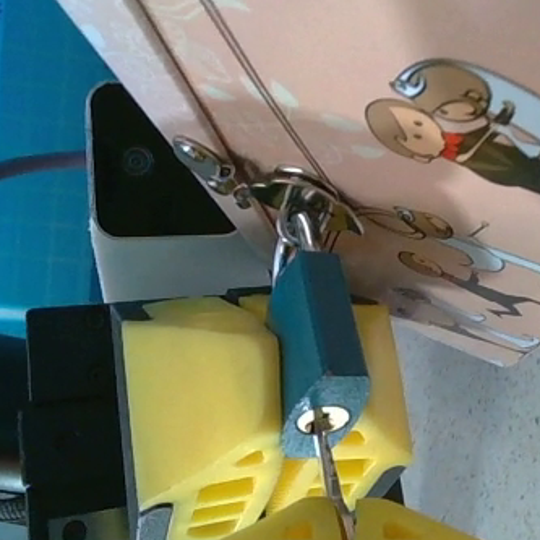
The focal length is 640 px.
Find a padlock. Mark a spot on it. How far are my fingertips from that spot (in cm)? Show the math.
Where the fingertips would meet: pixel (349, 531), depth: about 9.3 cm
Padlock: pixel (325, 373), depth: about 8.8 cm
Ahead = object depth - fingertip depth = 8.8 - 9.3 = -0.5 cm
Right of the fingertips: about -0.3 cm
Down from the fingertips: about -2.4 cm
Total distance = sqrt(ahead^2 + right^2 + down^2) = sqrt((-0.5)^2 + (-0.3)^2 + (-2.4)^2) = 2.5 cm
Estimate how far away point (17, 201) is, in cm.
68.7
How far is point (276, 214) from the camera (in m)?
0.119
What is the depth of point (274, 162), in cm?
10.3
